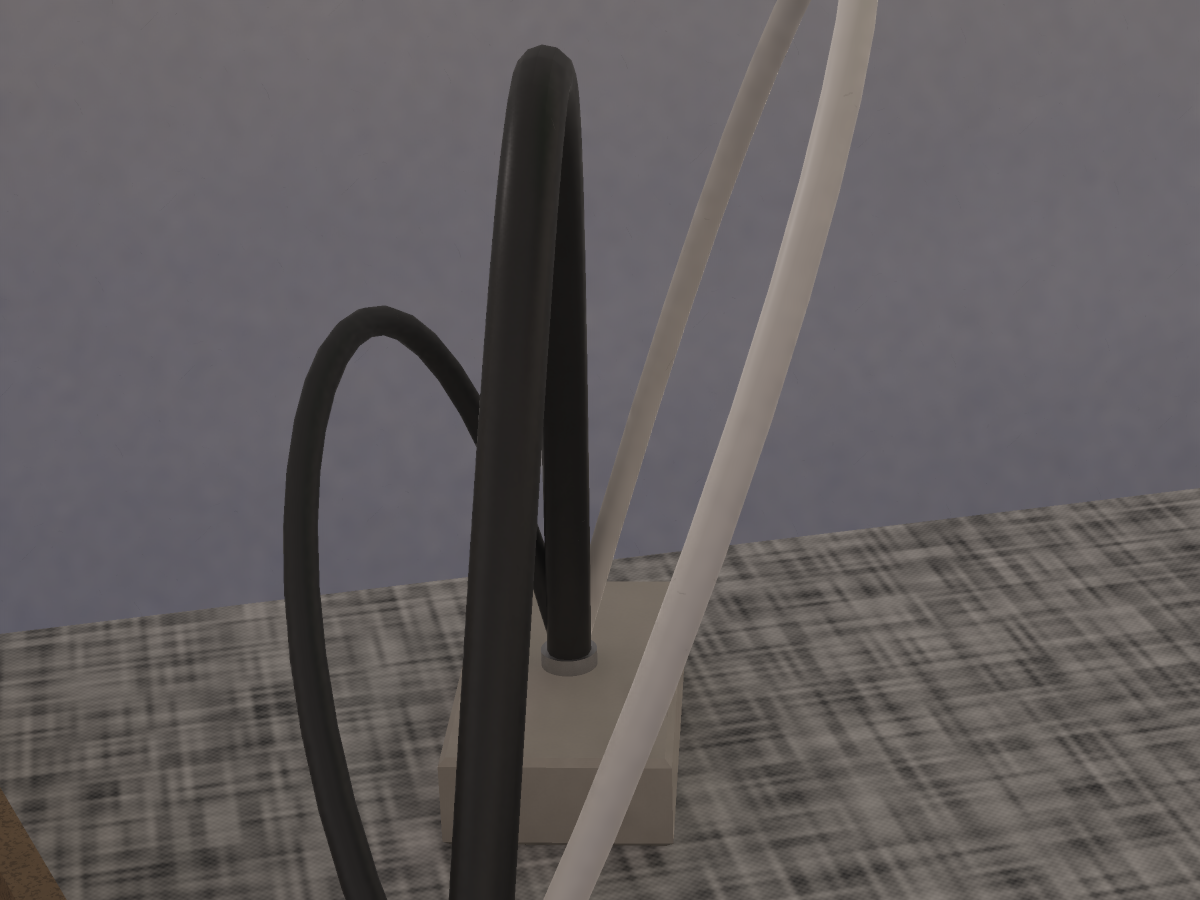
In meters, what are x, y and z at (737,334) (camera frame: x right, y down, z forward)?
(0.066, -0.055, 1.109)

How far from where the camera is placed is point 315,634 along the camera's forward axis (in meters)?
0.49

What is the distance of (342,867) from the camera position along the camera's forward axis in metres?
0.46

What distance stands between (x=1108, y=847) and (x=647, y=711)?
270 millimetres

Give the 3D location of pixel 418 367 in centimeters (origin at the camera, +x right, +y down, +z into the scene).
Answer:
(-8.4, -3.8, 108.0)

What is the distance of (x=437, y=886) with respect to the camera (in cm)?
64.1

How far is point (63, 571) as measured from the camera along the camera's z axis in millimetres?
1080

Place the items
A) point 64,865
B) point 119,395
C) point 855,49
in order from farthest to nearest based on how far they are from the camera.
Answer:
point 119,395 → point 64,865 → point 855,49

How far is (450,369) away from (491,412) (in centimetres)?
17.8

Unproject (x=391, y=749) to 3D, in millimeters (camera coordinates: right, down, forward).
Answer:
(-64, 92, 712)

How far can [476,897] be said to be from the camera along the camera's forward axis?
17.62 inches

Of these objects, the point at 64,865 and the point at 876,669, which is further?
the point at 876,669

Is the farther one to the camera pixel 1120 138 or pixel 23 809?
pixel 1120 138

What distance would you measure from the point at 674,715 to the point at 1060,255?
52.9 cm

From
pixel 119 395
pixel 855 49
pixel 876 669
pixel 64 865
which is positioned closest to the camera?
pixel 855 49

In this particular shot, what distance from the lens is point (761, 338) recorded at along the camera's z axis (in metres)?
0.42

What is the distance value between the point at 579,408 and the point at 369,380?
0.45 m

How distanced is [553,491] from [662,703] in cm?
23.7

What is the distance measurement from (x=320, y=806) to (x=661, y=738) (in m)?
0.20

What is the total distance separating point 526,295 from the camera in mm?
462

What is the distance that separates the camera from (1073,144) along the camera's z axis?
1.11 metres

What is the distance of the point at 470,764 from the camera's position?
44.8 cm

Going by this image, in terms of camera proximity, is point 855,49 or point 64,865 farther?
point 64,865
